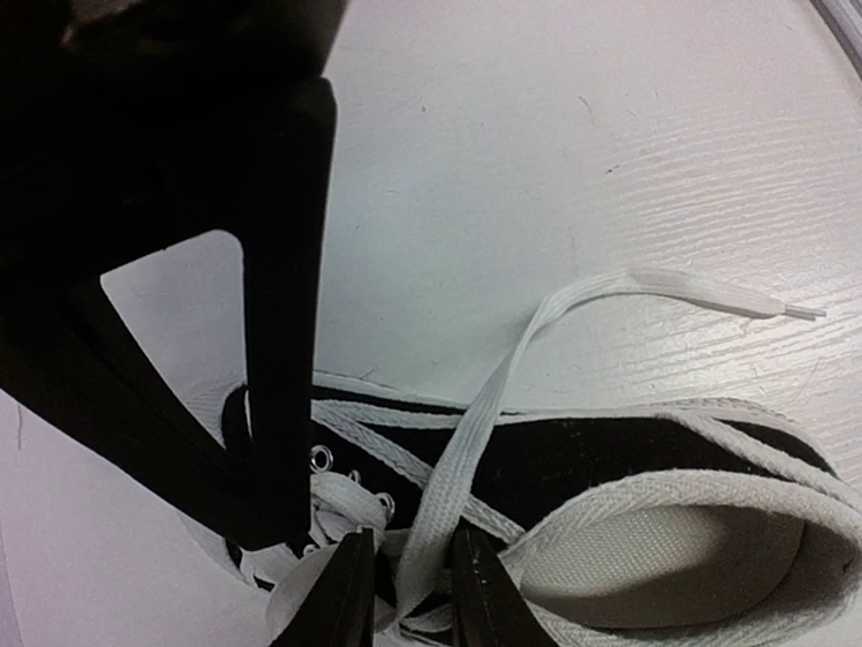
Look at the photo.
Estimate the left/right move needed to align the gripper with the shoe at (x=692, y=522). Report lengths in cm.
right by 7.6 cm
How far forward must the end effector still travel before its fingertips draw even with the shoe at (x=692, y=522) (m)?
0.007 m
